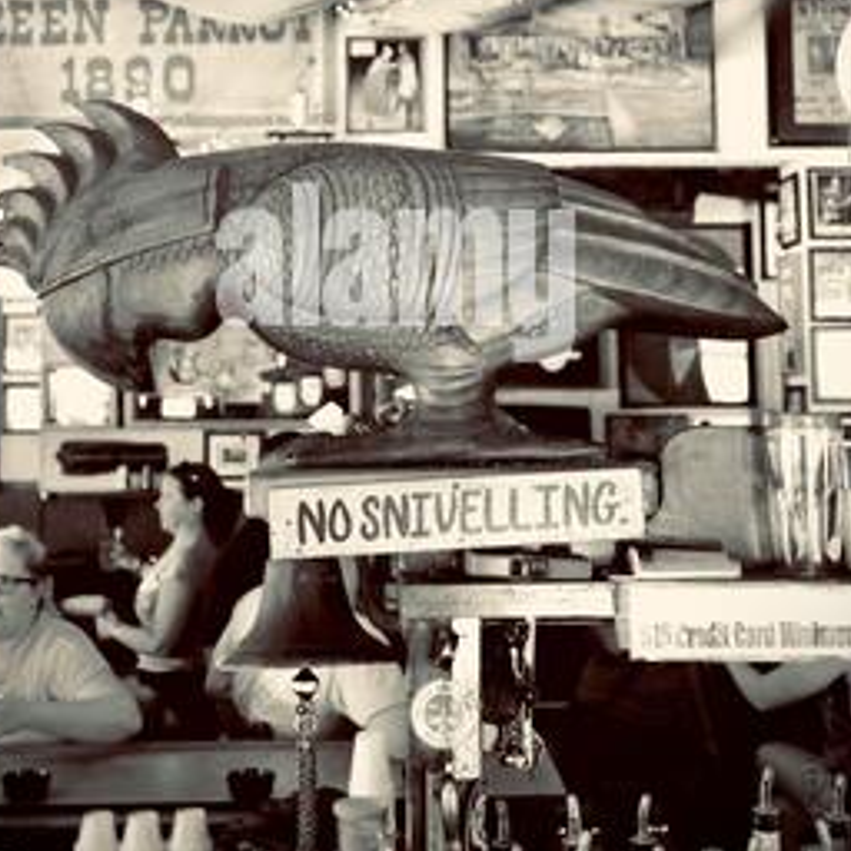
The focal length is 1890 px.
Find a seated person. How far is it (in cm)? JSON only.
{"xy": [174, 603], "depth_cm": 458.7}
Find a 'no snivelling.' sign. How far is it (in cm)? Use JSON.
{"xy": [457, 513], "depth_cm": 237.8}
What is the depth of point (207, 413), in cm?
474.9
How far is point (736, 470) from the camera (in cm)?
247.6
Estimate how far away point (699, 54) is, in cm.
428.7
